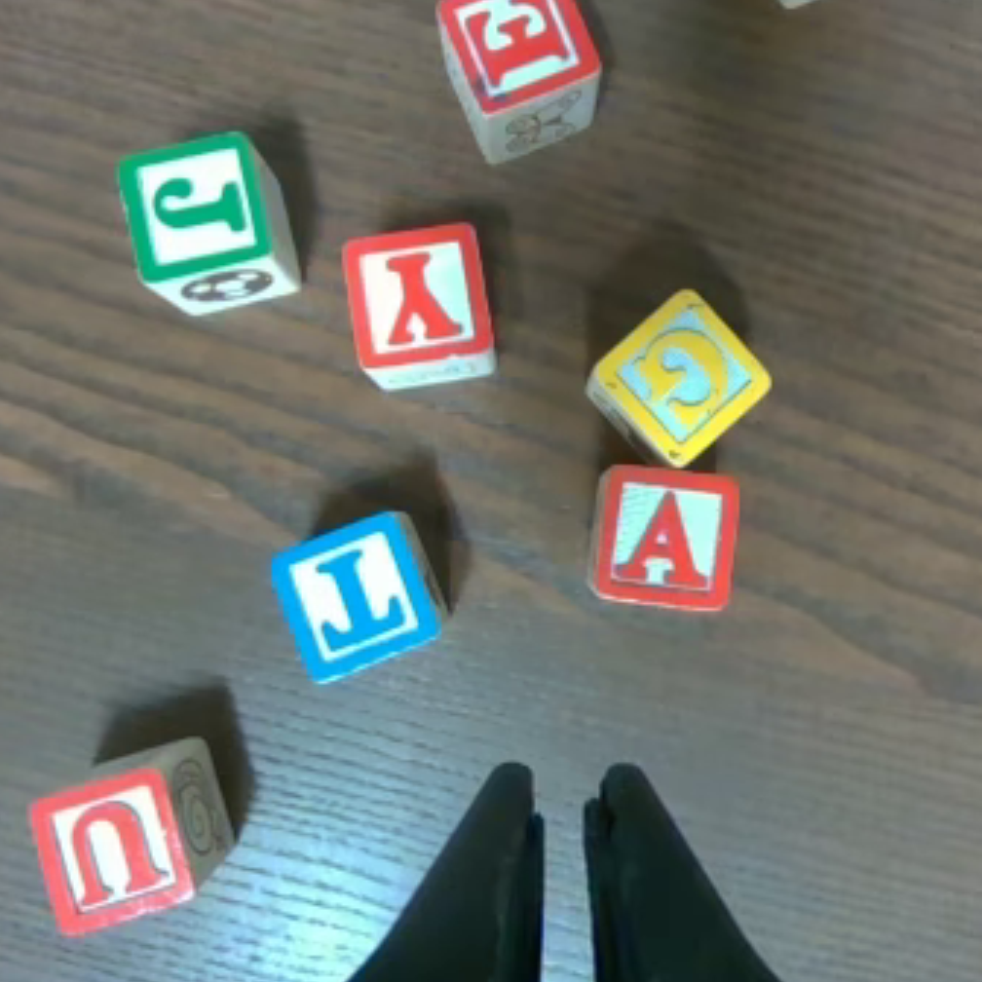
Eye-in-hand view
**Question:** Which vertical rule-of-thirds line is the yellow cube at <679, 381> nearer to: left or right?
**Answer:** right

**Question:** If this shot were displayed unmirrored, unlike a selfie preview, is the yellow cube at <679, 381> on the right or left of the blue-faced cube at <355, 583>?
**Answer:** right

